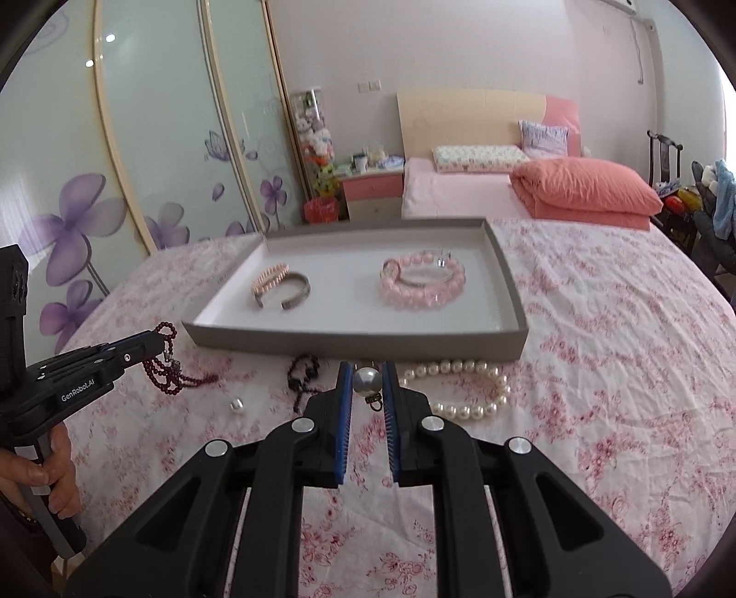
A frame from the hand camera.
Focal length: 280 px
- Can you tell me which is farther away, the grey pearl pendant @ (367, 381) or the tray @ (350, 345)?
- the tray
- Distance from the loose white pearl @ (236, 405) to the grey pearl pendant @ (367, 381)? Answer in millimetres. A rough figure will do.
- about 140 millimeters
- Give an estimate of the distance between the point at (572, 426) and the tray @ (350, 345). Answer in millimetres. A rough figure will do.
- about 177 millimeters
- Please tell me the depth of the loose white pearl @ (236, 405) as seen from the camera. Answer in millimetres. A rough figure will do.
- about 198 millimeters
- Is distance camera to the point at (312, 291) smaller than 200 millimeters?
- no
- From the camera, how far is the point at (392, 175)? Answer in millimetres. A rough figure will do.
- about 1818 millimeters
